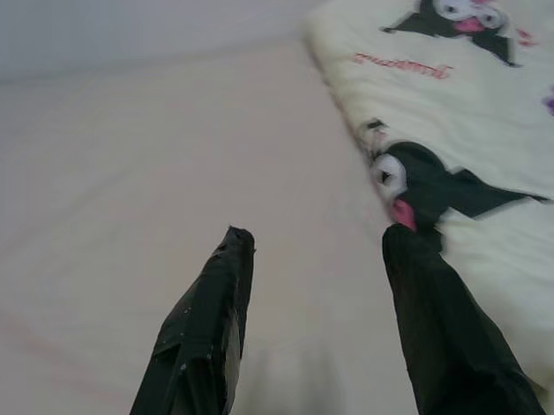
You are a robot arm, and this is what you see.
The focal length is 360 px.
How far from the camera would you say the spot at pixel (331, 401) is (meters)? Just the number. 0.29
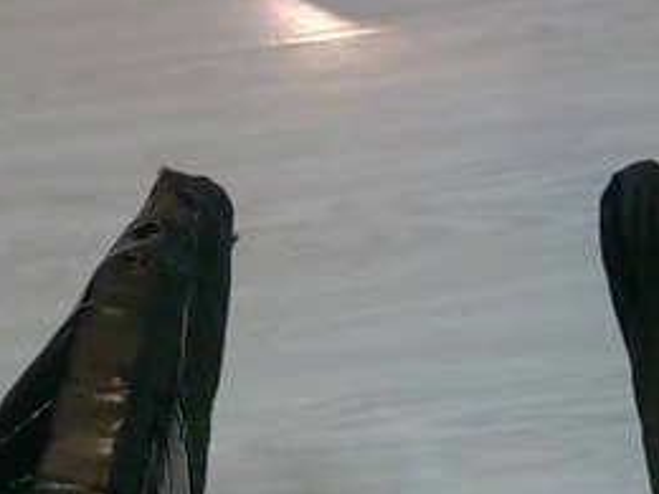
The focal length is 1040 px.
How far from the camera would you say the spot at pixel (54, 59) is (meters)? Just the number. 0.95
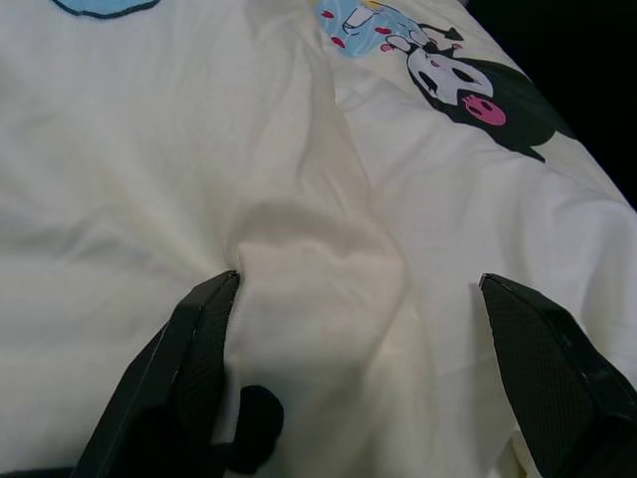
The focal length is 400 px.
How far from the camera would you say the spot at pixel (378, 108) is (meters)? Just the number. 0.17
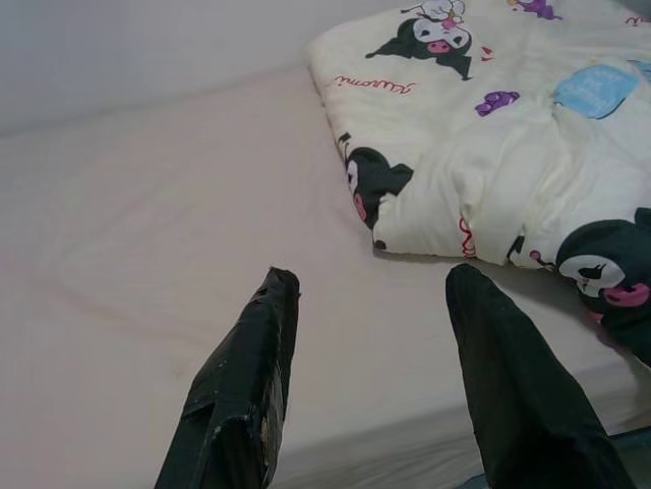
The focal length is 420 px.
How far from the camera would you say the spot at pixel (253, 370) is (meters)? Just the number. 0.07
